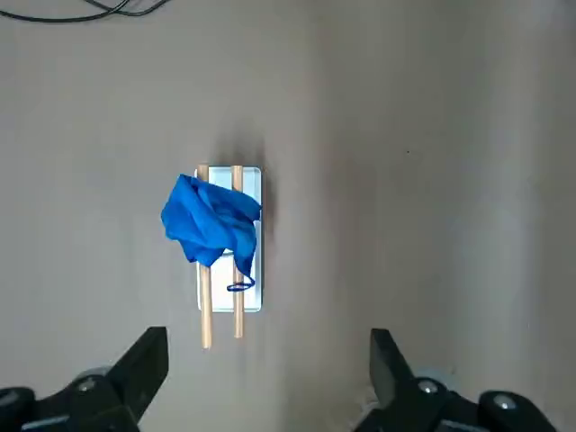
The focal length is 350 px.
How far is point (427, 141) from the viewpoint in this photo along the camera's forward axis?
0.565 meters

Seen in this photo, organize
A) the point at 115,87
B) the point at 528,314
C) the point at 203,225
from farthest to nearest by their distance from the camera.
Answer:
the point at 528,314, the point at 115,87, the point at 203,225

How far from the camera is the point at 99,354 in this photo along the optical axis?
1.948 feet

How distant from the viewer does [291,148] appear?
0.560 m

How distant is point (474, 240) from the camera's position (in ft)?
1.930

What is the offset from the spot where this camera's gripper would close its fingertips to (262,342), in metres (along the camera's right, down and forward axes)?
(-0.038, 0.158, 0.444)

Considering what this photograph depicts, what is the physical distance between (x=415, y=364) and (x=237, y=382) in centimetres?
31.4

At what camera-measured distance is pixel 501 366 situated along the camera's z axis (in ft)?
2.022

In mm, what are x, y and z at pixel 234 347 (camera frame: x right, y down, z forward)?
(-95, 219, 600)

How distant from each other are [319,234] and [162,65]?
0.363 meters

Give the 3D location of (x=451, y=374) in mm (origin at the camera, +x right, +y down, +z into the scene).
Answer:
(287, 273, 615)

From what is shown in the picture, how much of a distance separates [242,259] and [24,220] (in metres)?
0.388

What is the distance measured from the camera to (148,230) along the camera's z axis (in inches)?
22.43

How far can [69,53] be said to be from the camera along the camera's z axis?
53.2 cm

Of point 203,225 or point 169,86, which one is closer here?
point 203,225

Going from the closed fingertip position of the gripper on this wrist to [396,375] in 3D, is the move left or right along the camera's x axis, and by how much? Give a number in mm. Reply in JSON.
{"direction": "right", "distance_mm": 41}

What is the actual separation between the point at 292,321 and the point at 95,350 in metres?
0.339

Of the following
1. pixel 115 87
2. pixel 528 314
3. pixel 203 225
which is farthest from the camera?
pixel 528 314

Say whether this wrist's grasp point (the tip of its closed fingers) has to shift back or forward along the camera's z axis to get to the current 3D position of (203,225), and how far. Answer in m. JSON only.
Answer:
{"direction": "forward", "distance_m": 0.241}

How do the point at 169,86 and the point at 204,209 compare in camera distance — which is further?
the point at 169,86

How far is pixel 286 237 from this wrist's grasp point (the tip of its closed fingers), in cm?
42.3

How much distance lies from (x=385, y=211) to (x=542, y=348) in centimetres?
38.0

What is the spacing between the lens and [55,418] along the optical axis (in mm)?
91

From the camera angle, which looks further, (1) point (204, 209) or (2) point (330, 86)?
(2) point (330, 86)

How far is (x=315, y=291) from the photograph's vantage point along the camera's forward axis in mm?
591

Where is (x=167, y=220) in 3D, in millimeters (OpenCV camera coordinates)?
(-142, -1, 406)

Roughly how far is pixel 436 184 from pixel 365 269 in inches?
7.19
